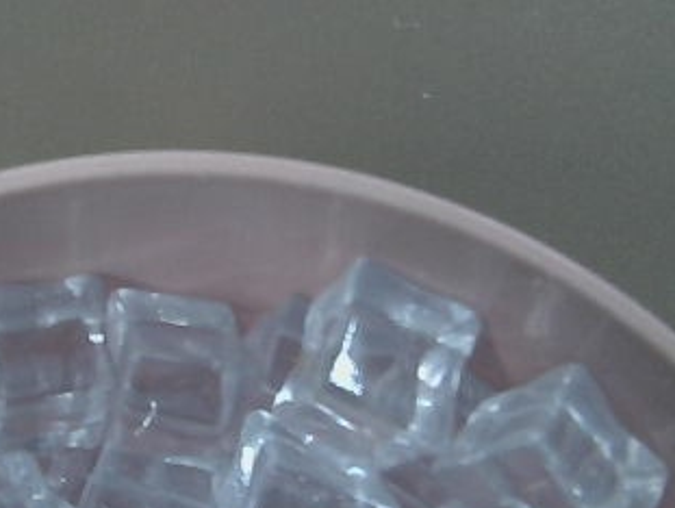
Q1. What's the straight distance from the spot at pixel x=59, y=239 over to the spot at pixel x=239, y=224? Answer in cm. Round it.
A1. Roughly 3 cm in a straight line.

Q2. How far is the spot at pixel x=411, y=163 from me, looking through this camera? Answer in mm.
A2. Maybe 248 mm.

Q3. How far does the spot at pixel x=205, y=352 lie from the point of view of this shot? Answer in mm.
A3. Approximately 165 mm.

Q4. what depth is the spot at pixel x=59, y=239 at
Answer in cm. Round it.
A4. That's 15 cm.

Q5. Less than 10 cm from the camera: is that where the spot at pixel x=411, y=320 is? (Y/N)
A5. N

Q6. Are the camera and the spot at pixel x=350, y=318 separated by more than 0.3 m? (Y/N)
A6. N

